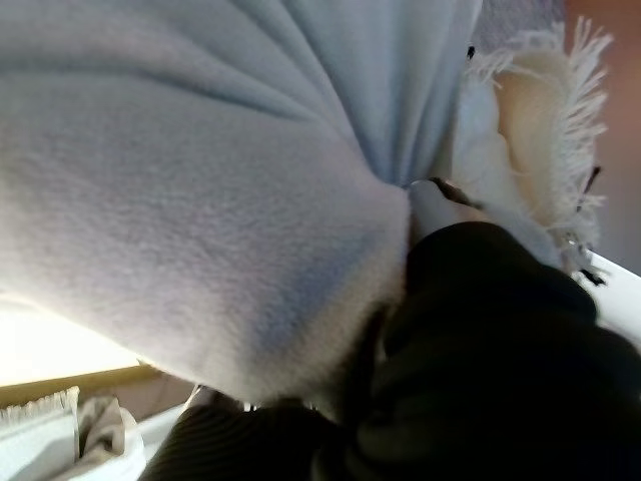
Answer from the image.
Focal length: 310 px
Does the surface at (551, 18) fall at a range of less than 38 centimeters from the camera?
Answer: No.
